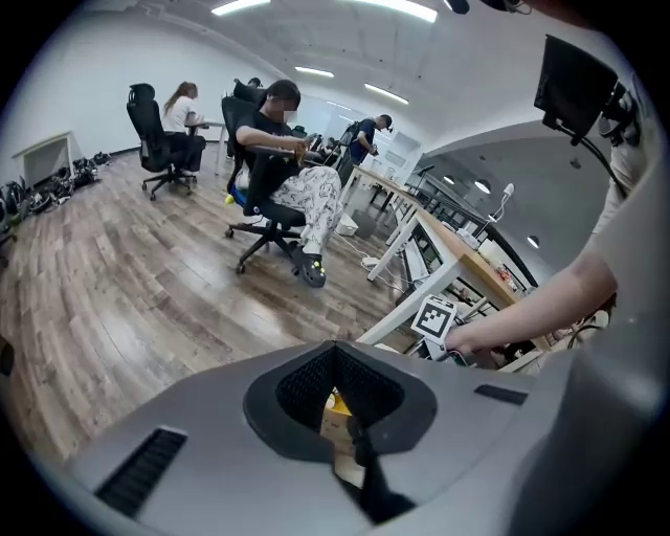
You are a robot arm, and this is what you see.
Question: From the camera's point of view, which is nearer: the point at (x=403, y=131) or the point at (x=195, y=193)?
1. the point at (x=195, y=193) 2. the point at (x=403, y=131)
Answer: 1

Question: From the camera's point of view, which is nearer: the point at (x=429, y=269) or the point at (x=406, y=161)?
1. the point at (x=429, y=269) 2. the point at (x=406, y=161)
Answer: 1

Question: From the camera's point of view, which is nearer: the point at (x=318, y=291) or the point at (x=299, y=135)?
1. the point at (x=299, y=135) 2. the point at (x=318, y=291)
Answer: 2

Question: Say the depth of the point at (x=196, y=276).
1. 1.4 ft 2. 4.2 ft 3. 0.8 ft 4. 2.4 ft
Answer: 4

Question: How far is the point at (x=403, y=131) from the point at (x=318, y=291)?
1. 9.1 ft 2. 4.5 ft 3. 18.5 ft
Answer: 3

